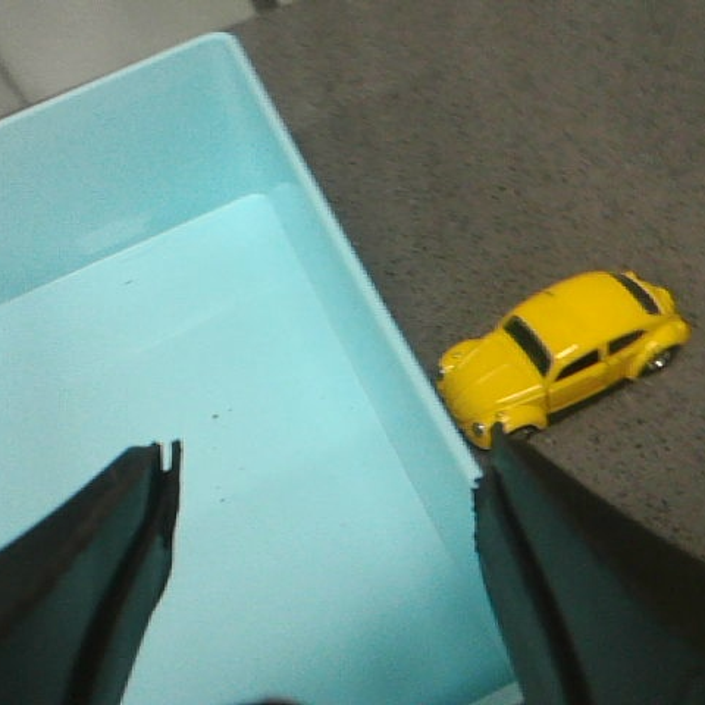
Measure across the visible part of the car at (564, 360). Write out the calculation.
Physical size ≈ 4.7 cm
Edges: (532, 295), (583, 398)
Apparent size = √((583 - 532)² + (398 - 295)²) = 115 px
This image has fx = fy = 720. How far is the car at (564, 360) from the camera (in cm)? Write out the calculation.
Depth = focal length · physical size / apparent size = 720 · 4.7 / 115 = 29.4 cm
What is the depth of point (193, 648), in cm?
28.5
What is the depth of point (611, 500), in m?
0.28
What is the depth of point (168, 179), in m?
0.40
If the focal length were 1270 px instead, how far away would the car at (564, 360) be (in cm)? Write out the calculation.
Depth = focal length · physical size / apparent size = 1270 · 4.7 / 115 = 51.9 cm
